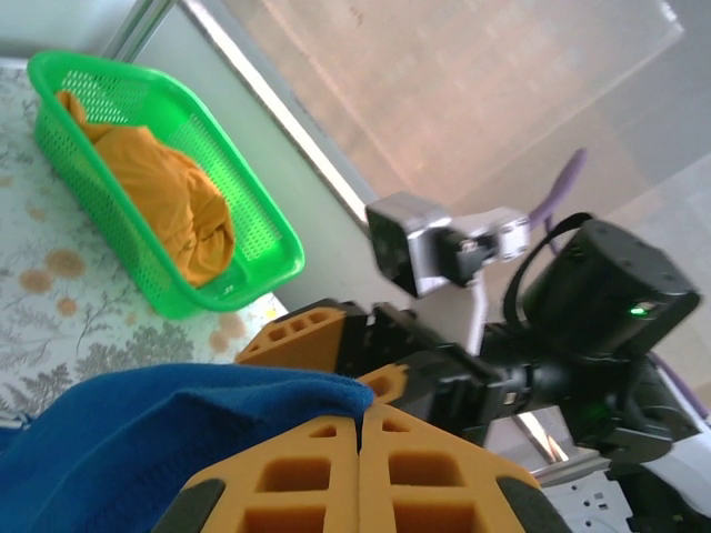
<question>Is the mustard-yellow garment at column 181, row 204 closer to the image's right edge than to its left edge?</question>
<answer>no</answer>
<question>In a per-half count of items, which half's total, right or left, does the mustard-yellow garment at column 181, row 204 add to?</question>
<answer>left</answer>
<question>Suppose two copies of the green basket at column 119, row 93 slid sideways at the same speed in opposite directions. Which way, right or left, is the one that exits the photo last going?</question>
<answer>right</answer>
<question>The cloth at column 186, row 411 would vanish from the frame earliest under a pan in which direction, left or right?</question>
<answer>right</answer>
